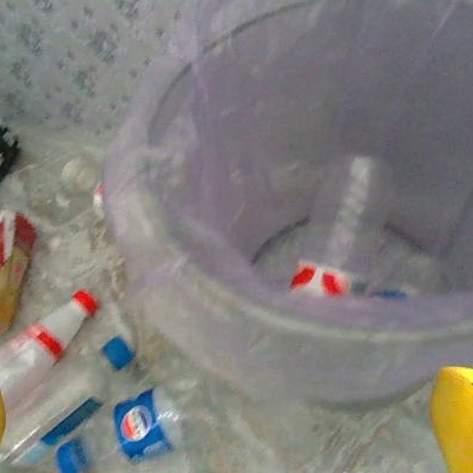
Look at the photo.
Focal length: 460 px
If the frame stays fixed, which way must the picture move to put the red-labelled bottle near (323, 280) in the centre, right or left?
Left.
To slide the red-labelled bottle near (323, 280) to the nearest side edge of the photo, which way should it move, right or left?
Right.
